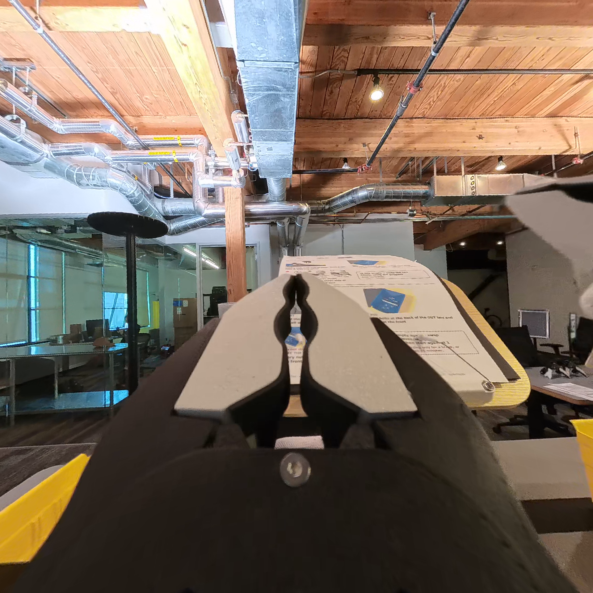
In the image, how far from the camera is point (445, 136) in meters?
2.81

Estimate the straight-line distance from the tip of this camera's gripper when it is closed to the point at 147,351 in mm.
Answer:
4971

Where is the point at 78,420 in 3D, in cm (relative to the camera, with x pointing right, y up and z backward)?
(-275.1, -156.3, -313.7)

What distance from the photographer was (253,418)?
6.8cm

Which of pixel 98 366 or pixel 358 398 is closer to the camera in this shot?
pixel 358 398

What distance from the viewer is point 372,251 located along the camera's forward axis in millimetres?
4693

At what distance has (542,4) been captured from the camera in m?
1.56

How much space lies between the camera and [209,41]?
153.4 cm

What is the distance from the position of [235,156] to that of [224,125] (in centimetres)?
32.9

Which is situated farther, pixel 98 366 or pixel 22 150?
pixel 98 366

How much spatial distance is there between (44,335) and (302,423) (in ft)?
21.50

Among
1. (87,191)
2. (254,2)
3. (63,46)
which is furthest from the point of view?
(87,191)

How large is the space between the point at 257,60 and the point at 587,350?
14.415 ft

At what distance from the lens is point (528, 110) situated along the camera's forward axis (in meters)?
2.77

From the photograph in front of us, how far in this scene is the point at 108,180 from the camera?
2423mm

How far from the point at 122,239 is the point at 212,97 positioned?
9.097 ft

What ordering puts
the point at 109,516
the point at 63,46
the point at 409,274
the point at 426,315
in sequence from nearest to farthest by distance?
the point at 109,516
the point at 426,315
the point at 409,274
the point at 63,46

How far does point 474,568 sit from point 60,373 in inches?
225.84

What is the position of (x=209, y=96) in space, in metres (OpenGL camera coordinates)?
(-0.625, 1.432, -1.781)

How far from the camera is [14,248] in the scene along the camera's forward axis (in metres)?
4.48

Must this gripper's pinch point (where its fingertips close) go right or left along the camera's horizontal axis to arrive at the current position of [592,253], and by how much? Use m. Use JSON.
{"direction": "right", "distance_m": 0.128}

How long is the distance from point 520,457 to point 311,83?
299.2 centimetres

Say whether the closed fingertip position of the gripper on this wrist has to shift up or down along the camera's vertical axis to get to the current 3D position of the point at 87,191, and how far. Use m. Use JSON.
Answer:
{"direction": "up", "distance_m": 1.094}

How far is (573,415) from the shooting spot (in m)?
2.70

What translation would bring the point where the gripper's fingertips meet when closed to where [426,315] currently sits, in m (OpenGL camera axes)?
(0.196, -0.039, -0.235)

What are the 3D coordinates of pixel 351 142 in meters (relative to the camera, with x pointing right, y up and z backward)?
(0.618, 1.718, -2.776)

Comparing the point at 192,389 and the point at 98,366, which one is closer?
the point at 192,389
